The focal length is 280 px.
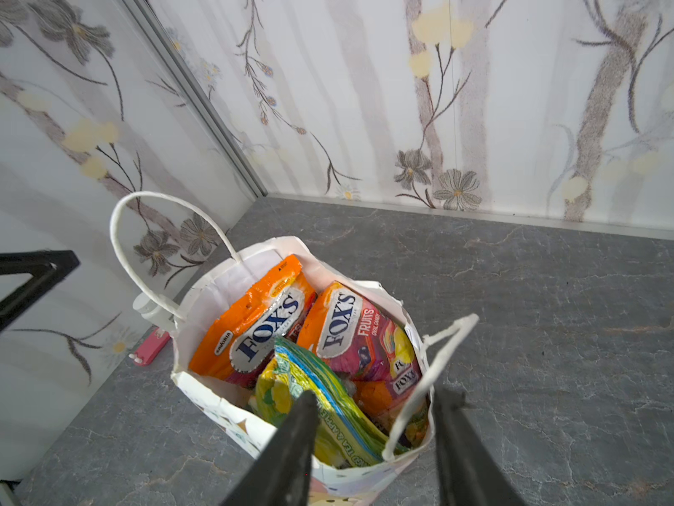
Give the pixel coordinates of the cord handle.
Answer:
(431, 378)

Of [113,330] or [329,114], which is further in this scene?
[113,330]

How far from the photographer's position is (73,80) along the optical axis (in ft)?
1.874

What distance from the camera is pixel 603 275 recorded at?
1.309ft

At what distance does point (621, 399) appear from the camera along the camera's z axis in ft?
1.029

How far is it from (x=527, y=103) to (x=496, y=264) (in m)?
0.249

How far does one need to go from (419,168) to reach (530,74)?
0.806ft

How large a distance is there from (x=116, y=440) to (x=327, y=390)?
62.1 cm

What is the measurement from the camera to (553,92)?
1.243 feet

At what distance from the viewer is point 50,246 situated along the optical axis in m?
0.592

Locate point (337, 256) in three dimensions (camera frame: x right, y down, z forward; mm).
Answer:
(6, 6, 629)

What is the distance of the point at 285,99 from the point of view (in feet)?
2.065

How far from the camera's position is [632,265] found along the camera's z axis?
1.281 feet

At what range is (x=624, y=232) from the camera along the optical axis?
437 mm

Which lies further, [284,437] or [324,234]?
[324,234]

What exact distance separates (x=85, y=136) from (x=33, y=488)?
0.576 metres

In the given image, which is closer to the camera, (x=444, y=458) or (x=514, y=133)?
(x=444, y=458)

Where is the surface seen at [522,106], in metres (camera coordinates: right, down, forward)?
(0.294, -0.217, 0.413)
